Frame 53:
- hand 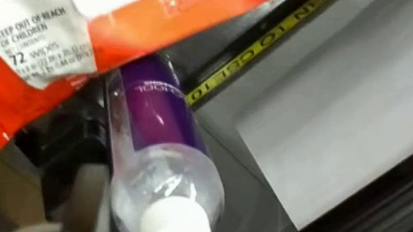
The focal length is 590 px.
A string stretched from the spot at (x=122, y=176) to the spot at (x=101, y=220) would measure 11.8cm.
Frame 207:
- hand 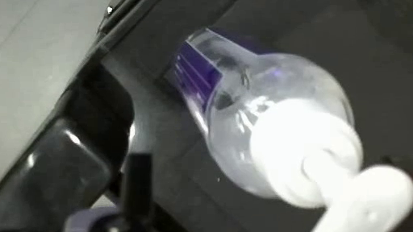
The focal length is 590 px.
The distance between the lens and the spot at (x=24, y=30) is 107.0cm.
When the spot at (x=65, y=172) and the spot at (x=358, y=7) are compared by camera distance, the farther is the spot at (x=358, y=7).
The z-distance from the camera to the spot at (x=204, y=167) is 33.7cm.
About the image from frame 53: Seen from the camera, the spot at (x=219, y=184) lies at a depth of 24.8cm.
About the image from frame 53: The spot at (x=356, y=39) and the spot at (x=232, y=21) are 19.4cm apart.
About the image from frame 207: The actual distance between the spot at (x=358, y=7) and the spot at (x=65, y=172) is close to 18.1cm.
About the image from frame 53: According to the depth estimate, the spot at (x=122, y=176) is 24.4cm from the camera.
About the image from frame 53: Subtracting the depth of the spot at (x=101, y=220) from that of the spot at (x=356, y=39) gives 38.9cm.
